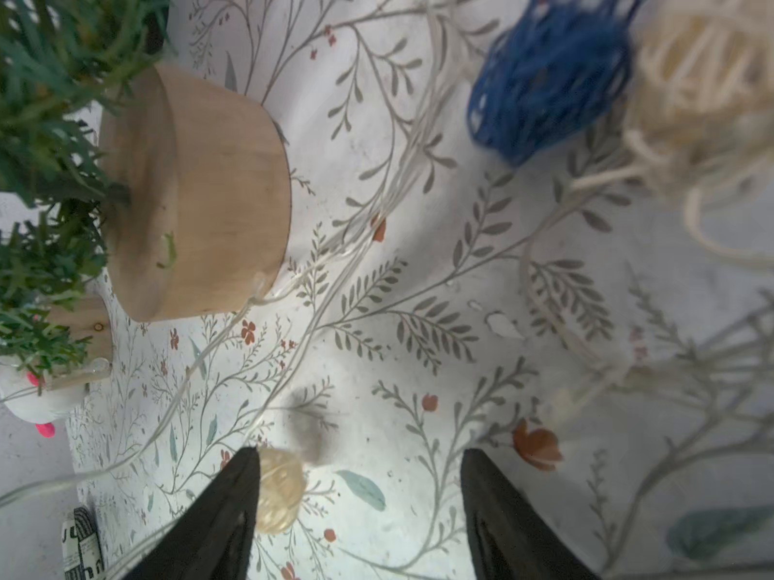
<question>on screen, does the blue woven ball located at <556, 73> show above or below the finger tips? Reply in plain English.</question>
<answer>In the picture, the blue woven ball located at <556, 73> is above the finger tips.</answer>
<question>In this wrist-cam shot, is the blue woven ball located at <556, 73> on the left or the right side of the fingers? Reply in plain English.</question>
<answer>Relative to the gripper, the blue woven ball located at <556, 73> is on the right.</answer>
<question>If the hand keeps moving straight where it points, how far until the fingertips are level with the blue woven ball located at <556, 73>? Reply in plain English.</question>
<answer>The blue woven ball located at <556, 73> lies ahead of the gripper tips, along the gripper axis, by 23 millimeters.</answer>
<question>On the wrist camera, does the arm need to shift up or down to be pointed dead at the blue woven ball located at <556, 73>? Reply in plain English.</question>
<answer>To point straight at the blue woven ball located at <556, 73>, the robot's hand shifts in its camera picture up.</answer>
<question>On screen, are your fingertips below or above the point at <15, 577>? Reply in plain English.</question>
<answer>In the photo, the fingertips are above the point at <15, 577>.</answer>
